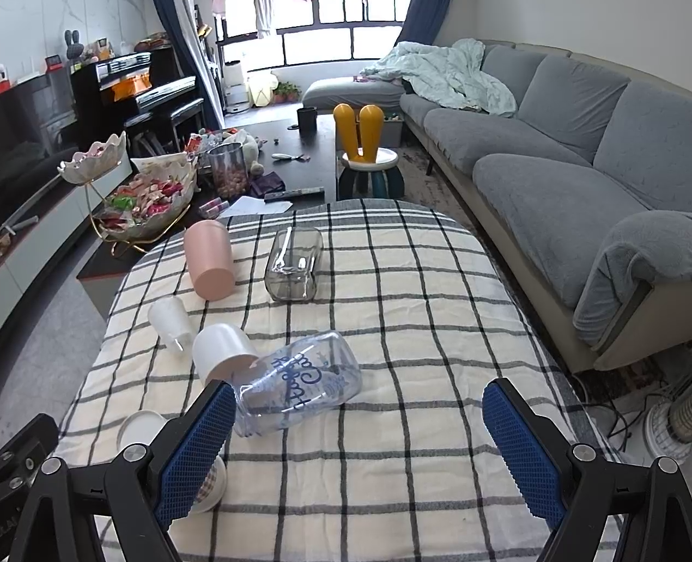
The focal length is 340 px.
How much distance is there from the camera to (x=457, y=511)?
0.22m

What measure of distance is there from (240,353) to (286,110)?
13.310 feet

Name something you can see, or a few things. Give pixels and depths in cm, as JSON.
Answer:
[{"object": "grey sofa", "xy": [599, 162], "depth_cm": 104.1}]

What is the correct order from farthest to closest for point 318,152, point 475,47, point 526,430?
1. point 475,47
2. point 318,152
3. point 526,430

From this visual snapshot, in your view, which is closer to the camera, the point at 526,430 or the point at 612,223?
the point at 526,430

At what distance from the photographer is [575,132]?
1181mm

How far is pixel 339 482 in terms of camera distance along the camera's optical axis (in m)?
0.25

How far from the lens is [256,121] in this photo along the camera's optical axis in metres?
3.35

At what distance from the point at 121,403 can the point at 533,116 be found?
2.01 metres

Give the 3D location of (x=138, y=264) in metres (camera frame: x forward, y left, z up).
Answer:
(0.522, 0.374, 0.032)

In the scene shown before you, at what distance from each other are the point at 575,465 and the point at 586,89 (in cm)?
175.6

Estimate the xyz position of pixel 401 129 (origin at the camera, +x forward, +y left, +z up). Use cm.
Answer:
(222.4, -38.9, 109.1)

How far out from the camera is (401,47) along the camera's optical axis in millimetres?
2432

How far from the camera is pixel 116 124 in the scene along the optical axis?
1.81 meters

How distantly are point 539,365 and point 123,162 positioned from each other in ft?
8.39

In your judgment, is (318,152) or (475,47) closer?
(318,152)

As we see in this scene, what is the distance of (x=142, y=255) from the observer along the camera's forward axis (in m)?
0.71

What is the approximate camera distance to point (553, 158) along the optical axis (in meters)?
1.14
